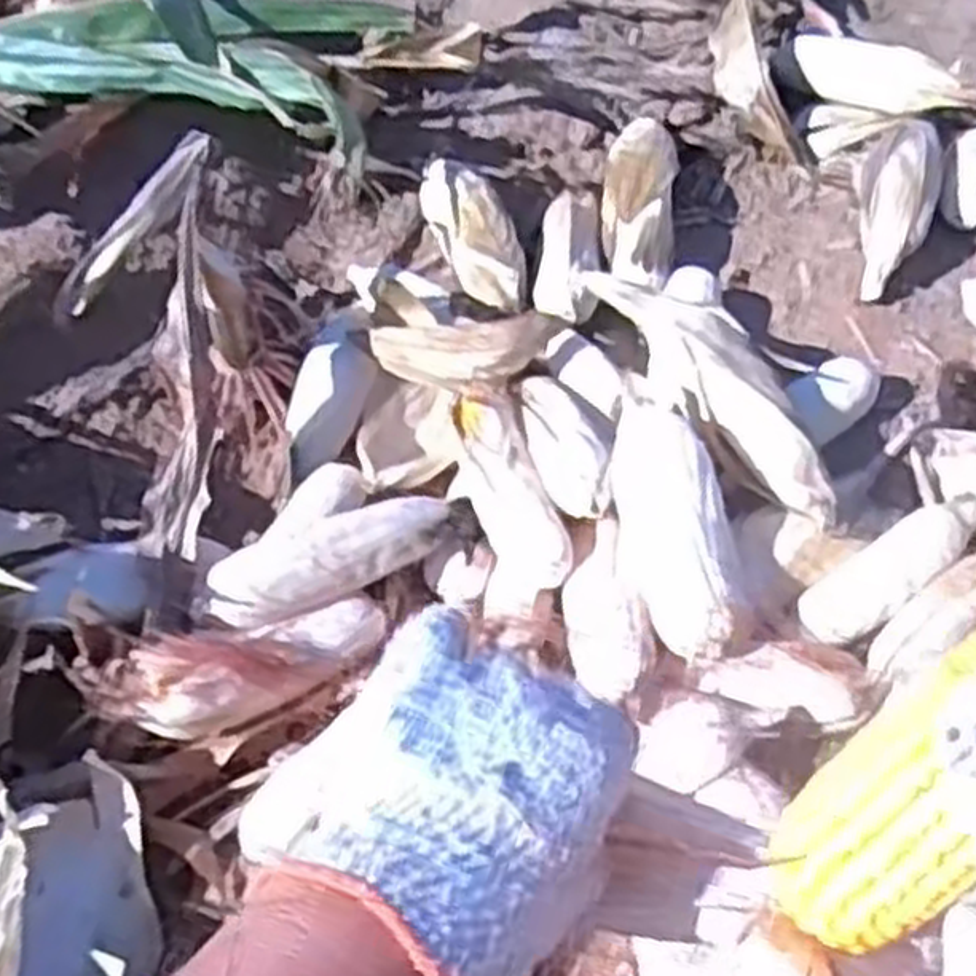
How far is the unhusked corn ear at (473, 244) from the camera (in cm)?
112.1
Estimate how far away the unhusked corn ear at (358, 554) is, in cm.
87.6
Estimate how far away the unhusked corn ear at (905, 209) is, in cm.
118.7
